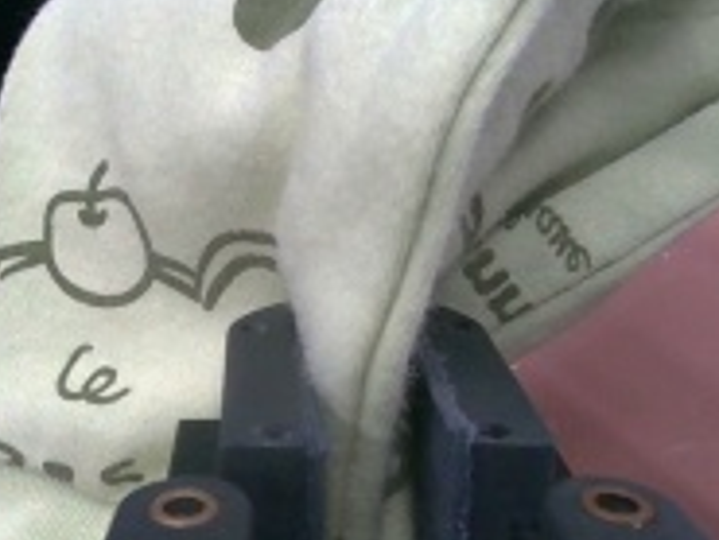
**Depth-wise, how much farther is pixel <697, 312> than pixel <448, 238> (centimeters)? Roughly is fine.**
15cm.

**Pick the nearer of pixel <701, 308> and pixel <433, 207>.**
Pixel <433, 207>.

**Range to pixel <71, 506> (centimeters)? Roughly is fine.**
12cm.

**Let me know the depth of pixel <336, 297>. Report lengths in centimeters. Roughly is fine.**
9cm.

